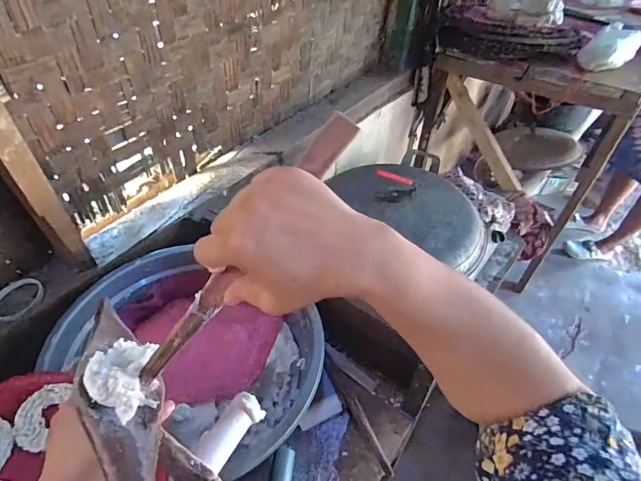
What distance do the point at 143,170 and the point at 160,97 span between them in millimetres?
168

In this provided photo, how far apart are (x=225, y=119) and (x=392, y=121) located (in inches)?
28.40

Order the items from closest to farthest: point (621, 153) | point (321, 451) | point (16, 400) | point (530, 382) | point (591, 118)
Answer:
point (530, 382) → point (16, 400) → point (321, 451) → point (621, 153) → point (591, 118)

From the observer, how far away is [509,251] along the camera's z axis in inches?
55.34

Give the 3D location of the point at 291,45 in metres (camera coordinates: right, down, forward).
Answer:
(-0.085, -0.542, 1.115)

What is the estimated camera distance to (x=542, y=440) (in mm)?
235

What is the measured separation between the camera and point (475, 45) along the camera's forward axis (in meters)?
1.42

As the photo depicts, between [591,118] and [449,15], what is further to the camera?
[591,118]

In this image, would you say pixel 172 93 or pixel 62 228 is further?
pixel 172 93

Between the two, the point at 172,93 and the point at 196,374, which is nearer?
the point at 196,374

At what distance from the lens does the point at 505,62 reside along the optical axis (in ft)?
4.55

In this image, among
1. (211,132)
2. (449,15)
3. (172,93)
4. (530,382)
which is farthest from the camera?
(449,15)

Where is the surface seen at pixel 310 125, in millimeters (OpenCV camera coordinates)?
(-36, -362, 1264)

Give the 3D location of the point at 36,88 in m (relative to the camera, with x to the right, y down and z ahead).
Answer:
(-0.484, -0.257, 0.656)

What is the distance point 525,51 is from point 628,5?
1.04 metres

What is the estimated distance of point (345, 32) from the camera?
1290mm

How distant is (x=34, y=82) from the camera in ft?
2.13

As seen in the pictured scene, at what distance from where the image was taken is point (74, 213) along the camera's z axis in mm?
812

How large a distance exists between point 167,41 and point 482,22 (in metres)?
1.06

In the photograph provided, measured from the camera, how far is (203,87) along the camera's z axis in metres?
0.95

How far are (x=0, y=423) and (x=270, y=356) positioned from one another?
37.5cm

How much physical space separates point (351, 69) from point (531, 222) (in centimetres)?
93.4

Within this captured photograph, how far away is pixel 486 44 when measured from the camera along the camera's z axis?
4.583ft
